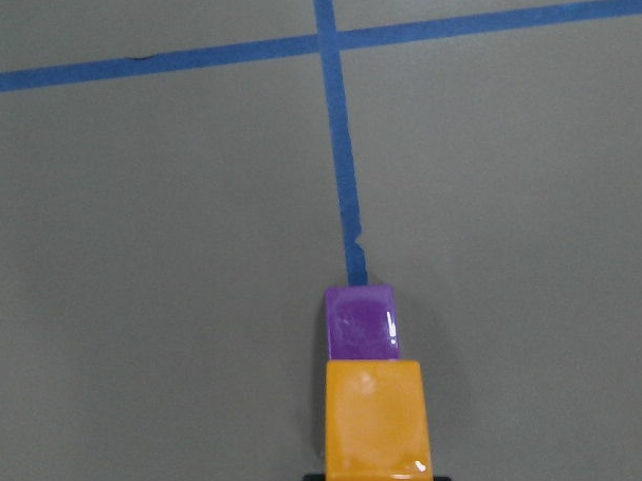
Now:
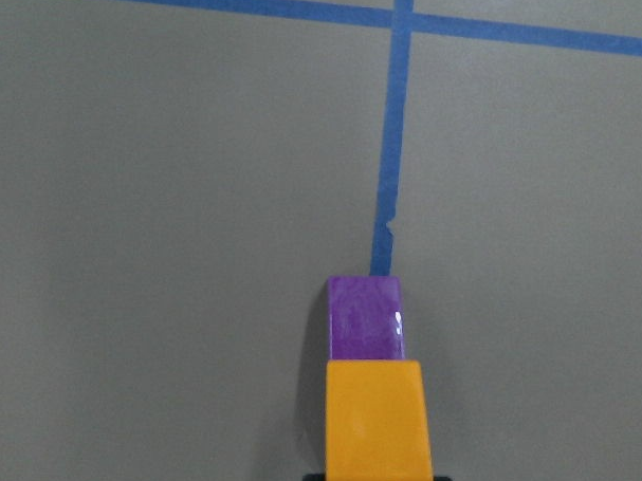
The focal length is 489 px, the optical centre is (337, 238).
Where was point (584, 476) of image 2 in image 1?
[593, 436]
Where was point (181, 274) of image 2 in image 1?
[173, 331]
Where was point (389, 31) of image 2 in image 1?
[318, 55]
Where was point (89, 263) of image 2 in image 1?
[86, 340]
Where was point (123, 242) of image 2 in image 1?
[113, 313]
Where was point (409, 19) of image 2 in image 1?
[335, 39]
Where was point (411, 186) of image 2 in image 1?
[371, 199]
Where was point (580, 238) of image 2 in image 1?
[543, 212]
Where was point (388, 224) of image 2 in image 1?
[357, 240]
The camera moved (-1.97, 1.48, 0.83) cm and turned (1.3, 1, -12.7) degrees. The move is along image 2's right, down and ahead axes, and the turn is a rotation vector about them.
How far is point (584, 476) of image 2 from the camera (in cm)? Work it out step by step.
In image 1: (593, 436)
Lens distortion: small
With the camera's turn undone = (593, 436) rotated by (-1.3, -1, 12.7) degrees = (534, 498)
Parallax in x = 534 - 584 = -50 px
Pixels from centre = 534 - 337 = 197 px
Depth = (focal length * move right - pixels from centre * move ahead) / parallax = (489 * (-1.97) - 197 * 0.83) / (-50) = (-963.33 - 163.51) / (-50) = -1126.84 / (-50) = 22.5 cm
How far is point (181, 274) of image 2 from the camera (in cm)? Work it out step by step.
In image 1: (173, 331)
Lens distortion: small
With the camera's turn undone = (173, 331) rotated by (-1.3, -1, 12.7) degrees = (145, 303)
Parallax in x = 145 - 181 = -36 px
Pixels from centre = 145 - 337 = -192 px
Depth = (focal length * move right - pixels from centre * move ahead) / parallax = (489 * (-1.97) - (-192) * 0.83) / (-36) = (-963.33 - (-159.36)) / (-36) = -803.97 / (-36) = 22.3 cm
